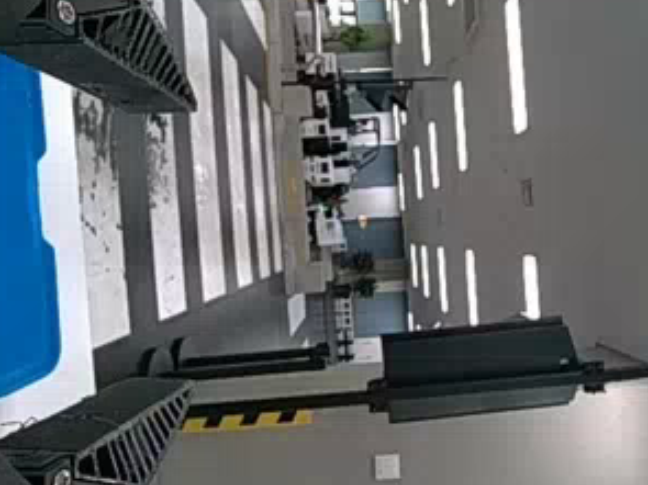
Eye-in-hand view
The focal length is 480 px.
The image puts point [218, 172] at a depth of 3.95 metres.
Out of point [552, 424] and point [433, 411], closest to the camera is point [433, 411].
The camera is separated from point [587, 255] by 3.20 metres.
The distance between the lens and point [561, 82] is 3.46 metres.
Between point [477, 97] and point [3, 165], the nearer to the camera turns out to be point [3, 165].
